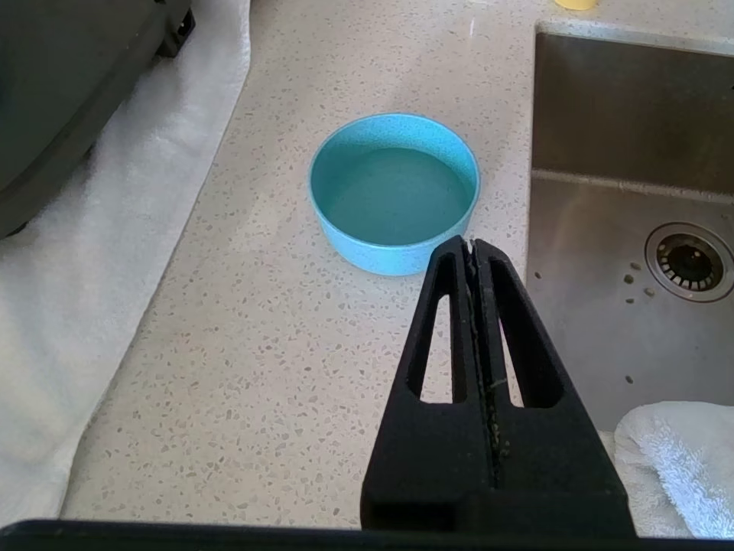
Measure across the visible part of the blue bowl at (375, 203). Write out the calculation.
True span ≈ 11.9 cm
Endpoints: (332, 245), (452, 132)
Span in the image = √((452 - 332)² + (245 - 132)²) = 165 px
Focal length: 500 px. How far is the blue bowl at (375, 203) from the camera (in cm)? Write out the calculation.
Depth = focal length × true span / span in the image = 500 × 11.9 / 165 = 36.1 cm
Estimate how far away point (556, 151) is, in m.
0.562
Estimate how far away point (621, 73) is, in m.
0.483
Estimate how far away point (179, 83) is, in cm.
41.8
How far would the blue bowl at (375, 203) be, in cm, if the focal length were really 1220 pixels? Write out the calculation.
Depth = focal length × true span / span in the image = 1220 × 11.9 / 165 = 88.0 cm
